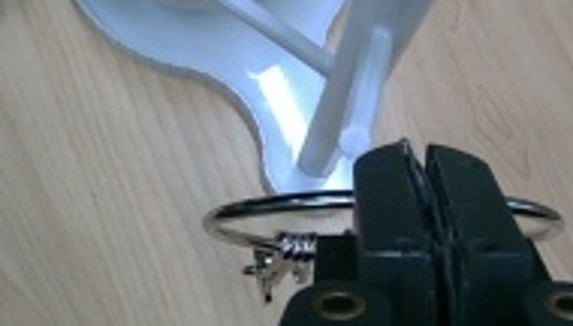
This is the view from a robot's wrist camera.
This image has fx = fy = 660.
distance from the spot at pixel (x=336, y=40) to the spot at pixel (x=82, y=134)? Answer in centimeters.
~14.8 centimeters
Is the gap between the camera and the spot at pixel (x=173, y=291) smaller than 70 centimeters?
Yep
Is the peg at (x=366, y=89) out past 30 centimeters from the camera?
Nope
